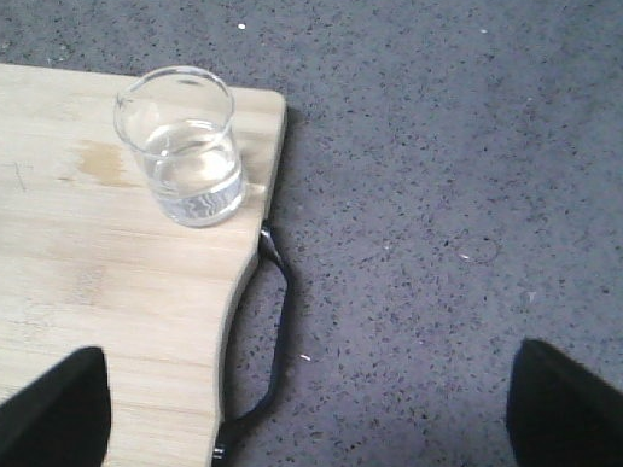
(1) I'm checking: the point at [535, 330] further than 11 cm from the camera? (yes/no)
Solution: yes
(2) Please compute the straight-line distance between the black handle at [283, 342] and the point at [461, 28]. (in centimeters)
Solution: about 24 cm
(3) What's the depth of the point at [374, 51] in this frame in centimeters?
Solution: about 37 cm
